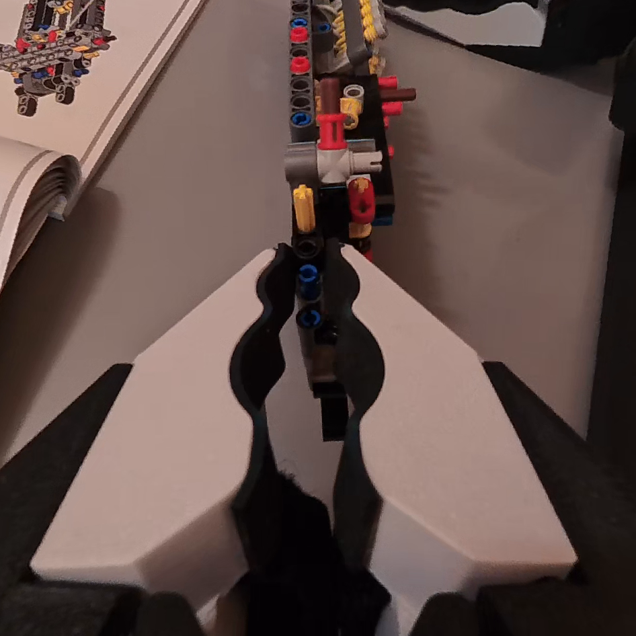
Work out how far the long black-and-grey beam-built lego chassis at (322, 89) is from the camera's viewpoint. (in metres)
About 0.170 metres.
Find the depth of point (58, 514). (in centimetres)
Maybe 7.0 centimetres.
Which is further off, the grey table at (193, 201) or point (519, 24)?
Point (519, 24) is deeper.
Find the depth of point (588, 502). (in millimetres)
72 millimetres.
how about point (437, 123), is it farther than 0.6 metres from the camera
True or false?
false
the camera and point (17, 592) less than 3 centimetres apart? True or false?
false
